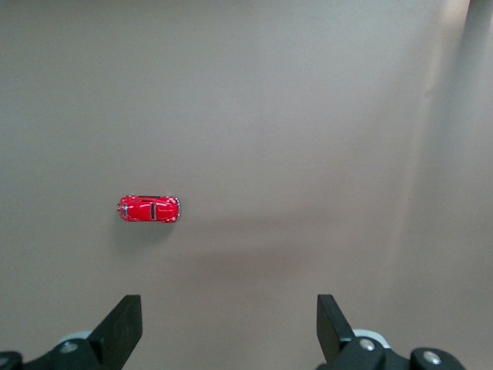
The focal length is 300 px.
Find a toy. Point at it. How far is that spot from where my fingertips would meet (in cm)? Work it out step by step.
Where the fingertips would meet: pixel (230, 301), depth ≈ 16.4 cm
Toy: pixel (149, 210), depth ≈ 51.1 cm
Ahead = object depth - fingertip depth = 51.1 - 16.4 = 34.7 cm
Right of the fingertips ≈ -15.9 cm
Down from the fingertips ≈ -2.5 cm
Distance = sqrt(ahead^2 + right^2 + down^2) = sqrt(34.7^2 + (-15.9)^2 + (-2.5)^2) = 38.3 cm
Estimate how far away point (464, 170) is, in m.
0.559
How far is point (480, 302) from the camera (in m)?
0.590
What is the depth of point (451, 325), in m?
0.594
